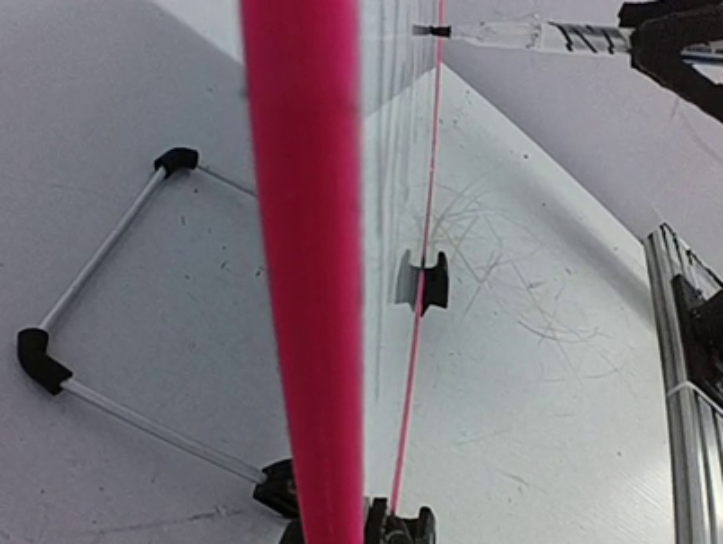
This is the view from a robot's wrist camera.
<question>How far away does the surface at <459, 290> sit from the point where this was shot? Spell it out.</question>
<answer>Thirty-nine centimetres</answer>
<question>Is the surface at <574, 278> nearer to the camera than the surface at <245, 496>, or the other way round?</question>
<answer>The surface at <245, 496></answer>
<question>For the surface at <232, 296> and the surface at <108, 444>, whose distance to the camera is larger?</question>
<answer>The surface at <232, 296></answer>
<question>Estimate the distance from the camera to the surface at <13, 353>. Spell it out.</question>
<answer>Twenty centimetres</answer>
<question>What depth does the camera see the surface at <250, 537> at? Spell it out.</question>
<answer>Twenty-one centimetres</answer>
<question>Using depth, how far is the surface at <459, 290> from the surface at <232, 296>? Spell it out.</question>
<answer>Seventeen centimetres</answer>
